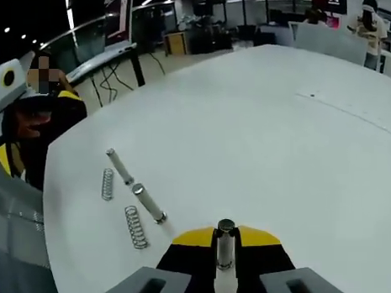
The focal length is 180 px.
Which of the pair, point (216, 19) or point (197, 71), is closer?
point (197, 71)

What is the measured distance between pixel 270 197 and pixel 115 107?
49.6cm

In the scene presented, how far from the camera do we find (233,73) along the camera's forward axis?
533 mm

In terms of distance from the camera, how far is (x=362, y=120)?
24.6 cm

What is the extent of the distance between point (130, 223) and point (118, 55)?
1.741 feet

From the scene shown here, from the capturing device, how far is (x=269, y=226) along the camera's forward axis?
157mm

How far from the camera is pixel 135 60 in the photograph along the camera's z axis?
738mm

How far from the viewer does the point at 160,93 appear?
50.5 centimetres

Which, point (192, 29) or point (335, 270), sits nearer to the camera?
point (335, 270)

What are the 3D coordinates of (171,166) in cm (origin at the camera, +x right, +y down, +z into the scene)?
(-3.5, 2.9, 25.8)

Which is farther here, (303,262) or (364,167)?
(364,167)

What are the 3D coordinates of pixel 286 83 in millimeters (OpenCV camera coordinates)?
(242, -176, 420)

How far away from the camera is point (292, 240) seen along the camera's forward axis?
138 millimetres

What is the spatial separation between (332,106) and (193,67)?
0.525m

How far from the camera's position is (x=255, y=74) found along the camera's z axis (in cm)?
50.2

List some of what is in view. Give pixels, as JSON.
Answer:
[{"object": "end pin", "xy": [225, 241]}]

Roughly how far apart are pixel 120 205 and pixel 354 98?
56.4 cm

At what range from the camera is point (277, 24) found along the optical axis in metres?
3.276
